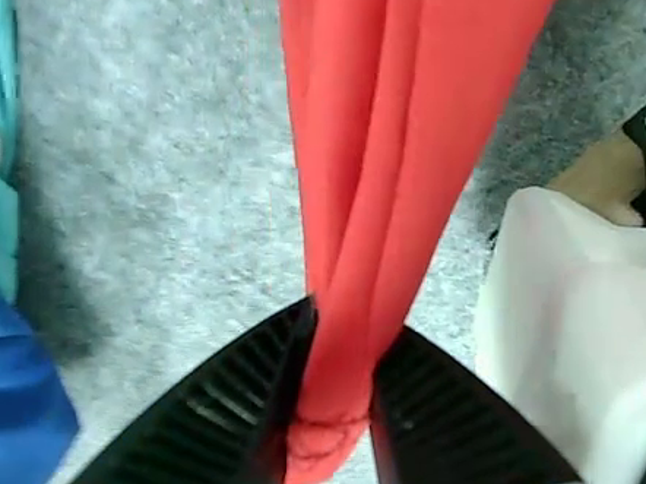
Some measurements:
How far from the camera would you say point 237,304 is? 0.204 m
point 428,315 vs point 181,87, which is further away point 428,315
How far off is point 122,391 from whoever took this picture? 0.224 m
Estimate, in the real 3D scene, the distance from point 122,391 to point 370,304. 0.138 m
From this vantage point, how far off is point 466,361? 0.212 m
